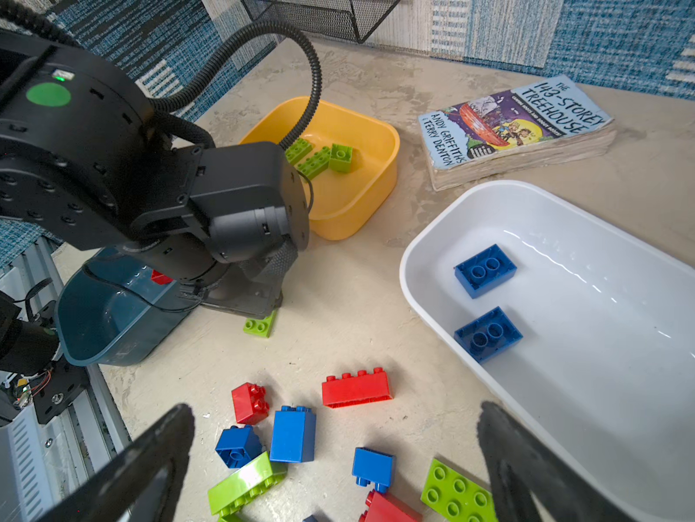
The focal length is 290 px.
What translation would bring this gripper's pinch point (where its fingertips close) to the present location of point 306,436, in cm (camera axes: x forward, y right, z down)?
(18.6, -3.7, 10.7)

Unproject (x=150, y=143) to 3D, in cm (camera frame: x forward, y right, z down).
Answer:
(17.2, -11.9, -6.6)

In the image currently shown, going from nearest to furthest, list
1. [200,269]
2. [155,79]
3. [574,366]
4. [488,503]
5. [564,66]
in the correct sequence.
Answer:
[200,269] < [488,503] < [574,366] < [564,66] < [155,79]

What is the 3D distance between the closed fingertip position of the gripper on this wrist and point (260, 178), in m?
0.129

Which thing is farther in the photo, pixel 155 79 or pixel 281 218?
pixel 155 79

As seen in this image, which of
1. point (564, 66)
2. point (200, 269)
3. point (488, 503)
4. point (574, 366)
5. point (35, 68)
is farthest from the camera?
point (564, 66)

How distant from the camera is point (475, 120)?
1.337 feet

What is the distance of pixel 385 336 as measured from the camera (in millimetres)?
330

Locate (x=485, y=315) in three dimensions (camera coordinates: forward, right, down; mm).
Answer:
(293, 135, 49)

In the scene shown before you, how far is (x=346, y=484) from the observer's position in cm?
27.3

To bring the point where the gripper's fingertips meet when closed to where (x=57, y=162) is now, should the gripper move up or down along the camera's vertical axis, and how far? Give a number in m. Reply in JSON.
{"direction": "up", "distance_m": 0.091}

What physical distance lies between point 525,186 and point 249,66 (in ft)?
2.535

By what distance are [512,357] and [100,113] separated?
35.5cm

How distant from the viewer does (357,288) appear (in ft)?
1.203

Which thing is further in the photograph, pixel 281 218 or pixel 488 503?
pixel 488 503

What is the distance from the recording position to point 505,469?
8.6cm

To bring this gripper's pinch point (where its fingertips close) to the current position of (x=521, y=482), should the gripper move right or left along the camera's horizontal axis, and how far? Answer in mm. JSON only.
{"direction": "right", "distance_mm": 51}

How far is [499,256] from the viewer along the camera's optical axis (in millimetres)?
322

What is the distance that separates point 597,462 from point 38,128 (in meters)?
0.409

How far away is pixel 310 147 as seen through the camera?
0.504 meters

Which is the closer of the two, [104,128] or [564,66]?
[104,128]

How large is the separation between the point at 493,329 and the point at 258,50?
33.26 inches

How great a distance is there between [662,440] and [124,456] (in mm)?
349

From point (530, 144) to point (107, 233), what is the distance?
0.417 m

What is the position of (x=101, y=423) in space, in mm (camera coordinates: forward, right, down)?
(363, -315, 194)

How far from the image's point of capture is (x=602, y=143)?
349 millimetres

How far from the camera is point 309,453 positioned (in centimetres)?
28.3
